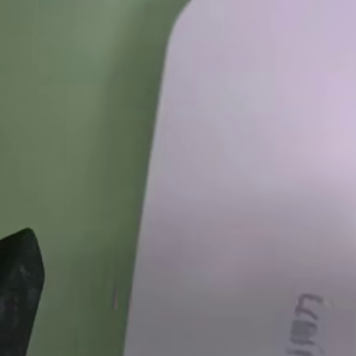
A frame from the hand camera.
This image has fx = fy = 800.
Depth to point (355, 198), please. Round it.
Along the camera's viewing axis, point (355, 198) is 5 in out.
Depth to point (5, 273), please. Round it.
Along the camera's viewing axis, point (5, 273) is 4 in out.
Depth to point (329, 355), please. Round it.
Along the camera's viewing axis, point (329, 355) is 5 in out.
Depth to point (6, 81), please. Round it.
Along the camera's viewing axis, point (6, 81) is 7 in out.
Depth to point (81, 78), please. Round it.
Along the camera's viewing axis, point (81, 78) is 7 in out.
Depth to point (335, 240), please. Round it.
Along the camera's viewing axis, point (335, 240) is 5 in out.
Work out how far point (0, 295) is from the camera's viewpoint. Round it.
Seen from the camera, point (0, 295) lies at a depth of 4 in.
